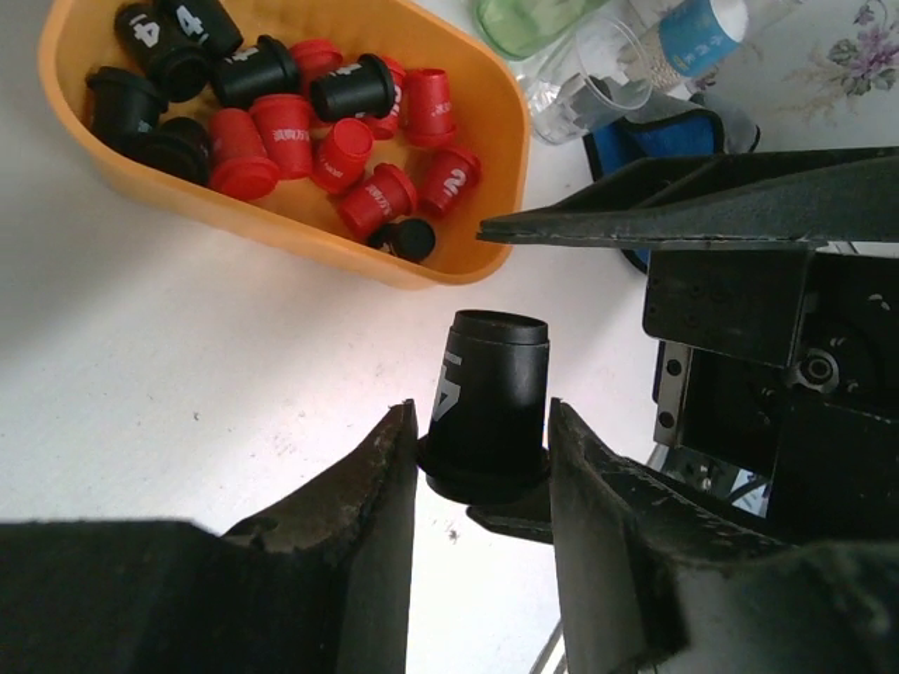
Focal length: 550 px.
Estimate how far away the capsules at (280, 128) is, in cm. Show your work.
Physical size ≈ 4.5 cm
Endpoints: (279, 94), (283, 178)
Size in pixels = √((283 - 279)² + (178 - 94)²) = 84 px
Distance from the camera = focal length · physical size / size in pixels = 550 · 4.5 / 84 = 29.5 cm
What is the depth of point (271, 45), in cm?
30.9
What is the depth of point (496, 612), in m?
0.357
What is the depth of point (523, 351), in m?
0.129
